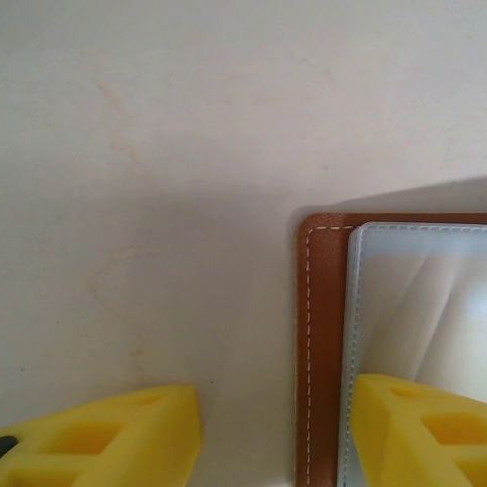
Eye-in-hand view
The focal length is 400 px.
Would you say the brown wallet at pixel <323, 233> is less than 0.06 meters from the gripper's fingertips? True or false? True
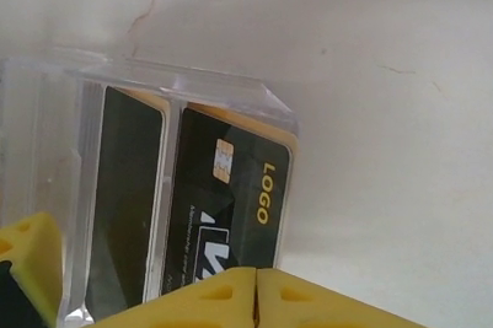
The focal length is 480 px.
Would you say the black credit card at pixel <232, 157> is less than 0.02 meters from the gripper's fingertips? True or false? False
